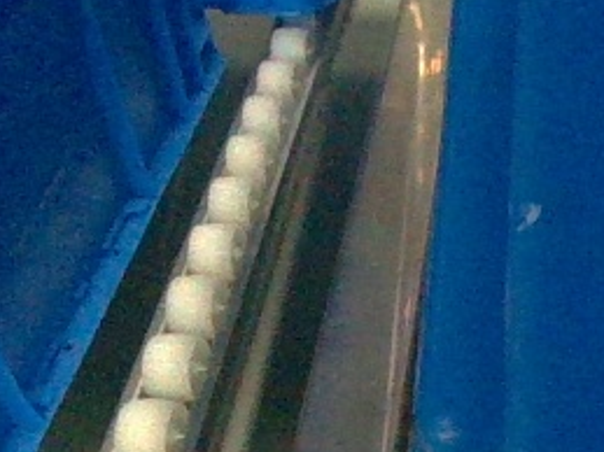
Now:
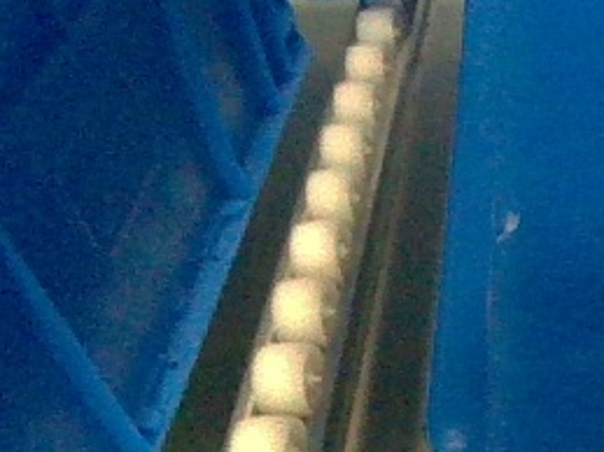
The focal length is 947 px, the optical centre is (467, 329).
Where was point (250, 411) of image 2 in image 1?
[137, 394]
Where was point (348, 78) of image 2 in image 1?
[258, 91]
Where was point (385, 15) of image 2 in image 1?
[299, 35]
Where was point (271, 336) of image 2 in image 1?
[163, 327]
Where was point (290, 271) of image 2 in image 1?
[186, 268]
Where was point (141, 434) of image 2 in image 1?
[33, 408]
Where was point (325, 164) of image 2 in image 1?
[229, 171]
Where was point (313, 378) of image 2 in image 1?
[199, 368]
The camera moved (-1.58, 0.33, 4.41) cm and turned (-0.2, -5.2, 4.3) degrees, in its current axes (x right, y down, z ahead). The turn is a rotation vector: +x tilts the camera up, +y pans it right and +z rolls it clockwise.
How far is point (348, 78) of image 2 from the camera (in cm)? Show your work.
In image 1: (258, 91)
Lens distortion: small
With the camera's turn undone = (258, 91) rotated by (0.2, 5.2, -4.3) degrees = (329, 104)
Disparity in y = 104 - 78 = 26 px
Pixels from centre = 104 - 329 = -225 px
Depth = (focal length * move down - pixels from centre * move ahead) / disparity = (947 * 0.33 - (-225) * 4.41) / 26 = (312.51 - (-992.25)) / 26 = 1304.76 / 26 = 50.2 cm
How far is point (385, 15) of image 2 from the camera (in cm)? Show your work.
In image 1: (299, 35)
Lens distortion: small
With the camera's turn undone = (299, 35) rotated by (0.2, 5.2, -4.3) degrees = (365, 45)
Disparity in y = 45 - 15 = 30 px
Pixels from centre = 45 - 329 = -284 px
Depth = (focal length * move down - pixels from centre * move ahead) / disparity = (947 * 0.33 - (-284) * 4.41) / 30 = (312.51 - (-1252.44)) / 30 = 1564.95 / 30 = 52.2 cm
